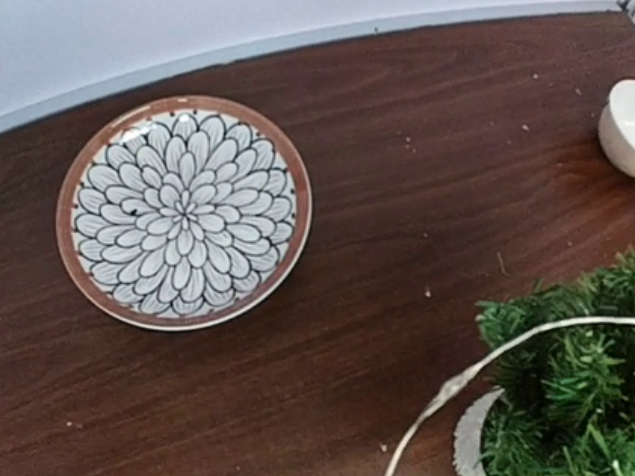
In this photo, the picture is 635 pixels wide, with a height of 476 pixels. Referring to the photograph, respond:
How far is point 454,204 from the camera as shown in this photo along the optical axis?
45.4cm

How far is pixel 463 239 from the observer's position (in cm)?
44.0

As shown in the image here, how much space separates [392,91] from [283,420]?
334mm

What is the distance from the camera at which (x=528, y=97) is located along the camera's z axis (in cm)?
52.3

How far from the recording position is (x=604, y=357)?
183 mm

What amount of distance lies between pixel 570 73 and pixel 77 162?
55.1 cm

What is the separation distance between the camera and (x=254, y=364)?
0.380 m

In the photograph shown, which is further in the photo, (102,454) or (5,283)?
(5,283)

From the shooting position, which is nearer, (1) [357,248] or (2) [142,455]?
(2) [142,455]

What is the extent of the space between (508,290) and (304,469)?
0.756 feet

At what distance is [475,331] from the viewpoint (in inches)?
16.01

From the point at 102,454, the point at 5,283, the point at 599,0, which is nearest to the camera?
the point at 102,454

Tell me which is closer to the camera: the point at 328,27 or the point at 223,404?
the point at 223,404

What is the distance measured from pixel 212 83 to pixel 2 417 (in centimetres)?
35.9

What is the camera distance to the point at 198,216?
41.4 centimetres

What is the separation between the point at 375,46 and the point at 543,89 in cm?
20.1

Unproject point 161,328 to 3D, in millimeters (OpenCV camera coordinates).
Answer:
(-111, 63, 346)

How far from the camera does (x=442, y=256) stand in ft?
1.416

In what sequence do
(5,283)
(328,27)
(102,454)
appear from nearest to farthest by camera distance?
1. (102,454)
2. (5,283)
3. (328,27)

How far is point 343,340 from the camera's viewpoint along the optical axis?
39.5 centimetres

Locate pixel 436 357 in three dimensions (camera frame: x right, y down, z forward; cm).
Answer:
(9.5, 9.7, 39.5)

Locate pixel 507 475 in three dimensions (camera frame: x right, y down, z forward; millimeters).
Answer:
(79, 102, 191)

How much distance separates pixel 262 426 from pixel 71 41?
1.272 ft
